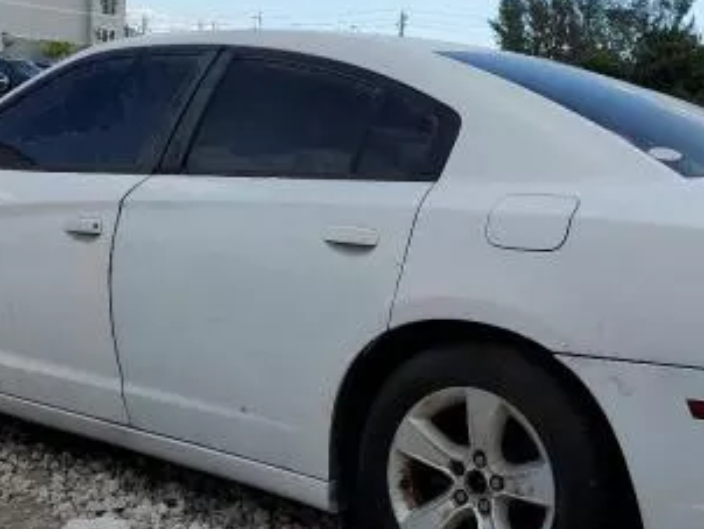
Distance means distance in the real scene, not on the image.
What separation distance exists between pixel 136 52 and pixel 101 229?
0.68 metres

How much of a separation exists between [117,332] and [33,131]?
36.0 inches

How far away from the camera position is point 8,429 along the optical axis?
4.97 metres

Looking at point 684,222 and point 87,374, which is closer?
point 684,222

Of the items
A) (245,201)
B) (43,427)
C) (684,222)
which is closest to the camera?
(684,222)

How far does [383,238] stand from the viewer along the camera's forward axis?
3.40m

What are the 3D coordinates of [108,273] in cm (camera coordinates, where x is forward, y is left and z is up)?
(403, 74, -3)

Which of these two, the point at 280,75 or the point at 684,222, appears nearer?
the point at 684,222

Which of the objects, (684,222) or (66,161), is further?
(66,161)

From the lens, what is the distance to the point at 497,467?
3.23m

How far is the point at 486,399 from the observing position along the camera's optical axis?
3218mm

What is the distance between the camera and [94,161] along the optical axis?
167 inches

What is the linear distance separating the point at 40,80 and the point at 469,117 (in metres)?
1.81

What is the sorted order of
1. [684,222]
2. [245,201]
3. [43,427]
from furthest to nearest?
[43,427]
[245,201]
[684,222]

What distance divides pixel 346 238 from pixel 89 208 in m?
1.03

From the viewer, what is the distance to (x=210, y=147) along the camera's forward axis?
3.96m

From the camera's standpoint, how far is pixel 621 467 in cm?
309

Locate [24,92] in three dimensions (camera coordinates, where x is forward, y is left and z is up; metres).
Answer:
(4.62, 1.12, 0.59)

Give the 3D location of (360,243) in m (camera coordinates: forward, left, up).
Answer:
(3.44, -0.02, 0.05)

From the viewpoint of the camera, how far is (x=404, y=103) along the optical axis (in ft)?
11.9

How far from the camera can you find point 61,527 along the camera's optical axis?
13.1 ft

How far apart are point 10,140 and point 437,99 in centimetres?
173

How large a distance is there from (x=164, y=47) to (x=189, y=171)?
55cm
